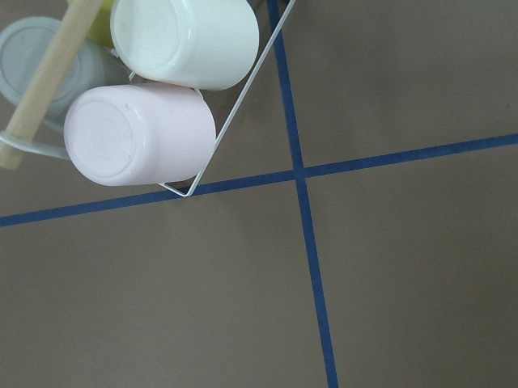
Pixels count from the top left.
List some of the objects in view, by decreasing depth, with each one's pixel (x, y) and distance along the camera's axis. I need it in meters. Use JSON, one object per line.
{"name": "white mug", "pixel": [213, 44], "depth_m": 0.231}
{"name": "white mug", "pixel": [146, 133], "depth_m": 0.212}
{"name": "white wire mug rack", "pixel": [32, 147], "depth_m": 0.211}

